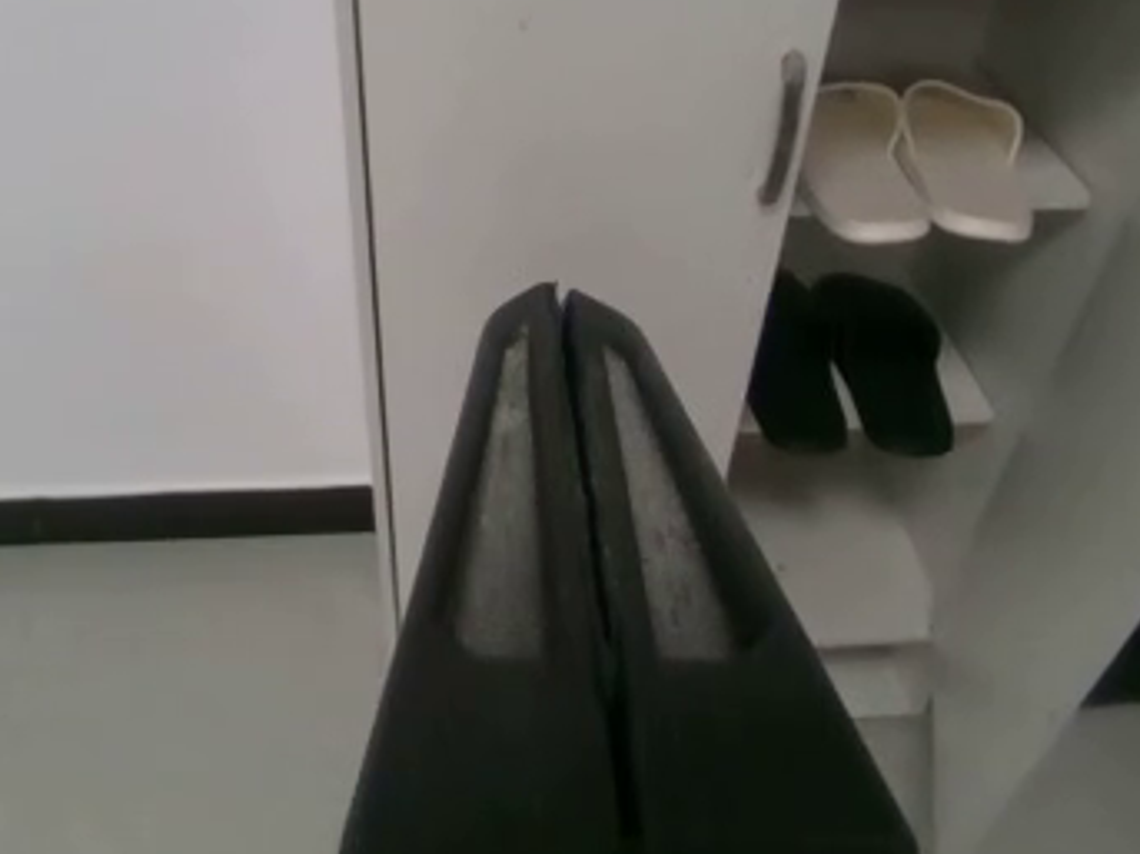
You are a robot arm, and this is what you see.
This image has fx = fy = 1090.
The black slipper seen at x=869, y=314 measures 8 centimetres across.
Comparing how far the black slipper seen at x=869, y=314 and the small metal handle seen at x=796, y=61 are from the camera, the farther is the black slipper.
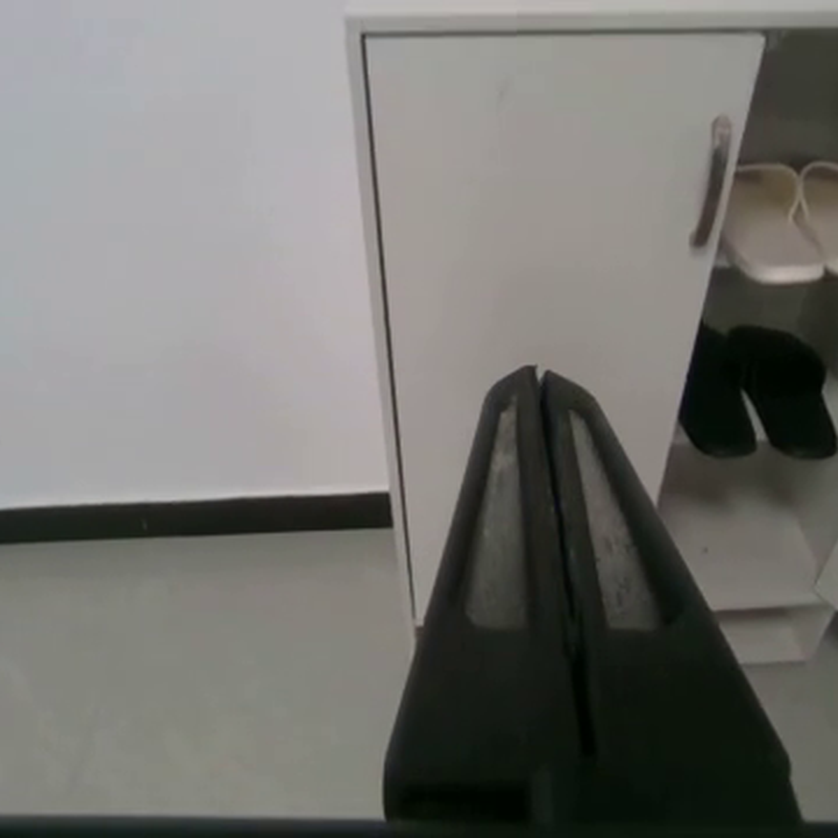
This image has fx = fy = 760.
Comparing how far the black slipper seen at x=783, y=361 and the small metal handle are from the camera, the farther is the black slipper.
